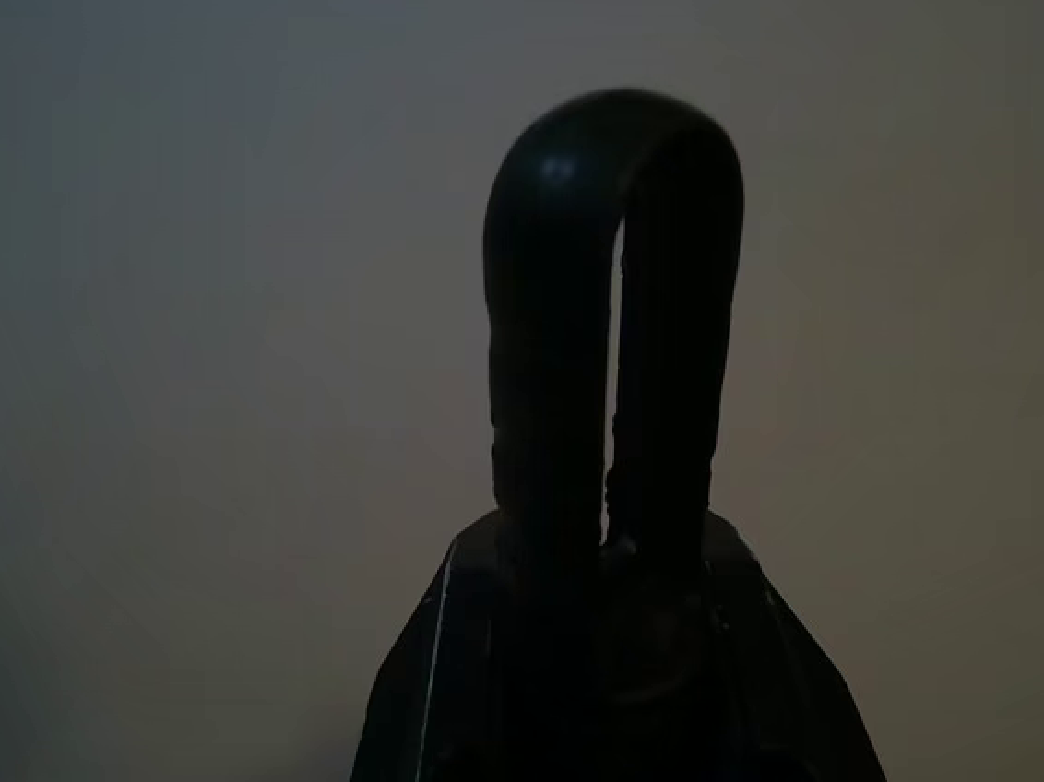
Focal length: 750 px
[request] the black looped handle at pixel 677,214, width
Options: 1 cm | 2 cm
[reply] 2 cm
[request] What's the z-distance of the black looped handle at pixel 677,214 from the camera?
Options: 4 cm | 2 cm | 3 cm | 6 cm
[reply] 6 cm
[request] The black looped handle at pixel 677,214 length?
Options: 8 cm | 4 cm
[reply] 4 cm
